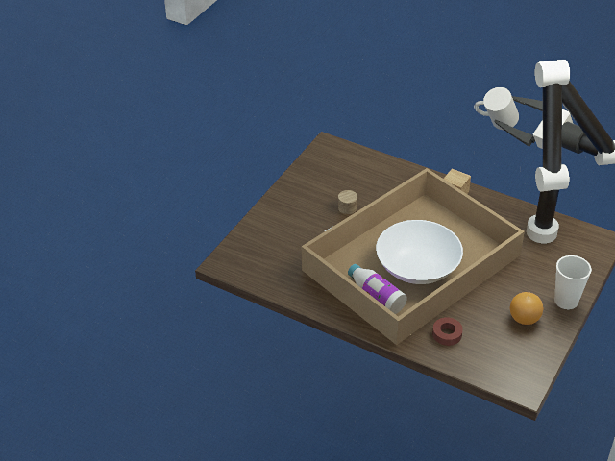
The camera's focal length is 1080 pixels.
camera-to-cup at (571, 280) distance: 2.27 meters
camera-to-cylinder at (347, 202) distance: 2.55 meters
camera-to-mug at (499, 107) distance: 2.64 meters
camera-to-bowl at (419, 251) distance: 2.47 meters
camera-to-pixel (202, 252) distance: 3.50 meters
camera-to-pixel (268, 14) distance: 4.54 meters
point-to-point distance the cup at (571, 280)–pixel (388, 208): 0.48 meters
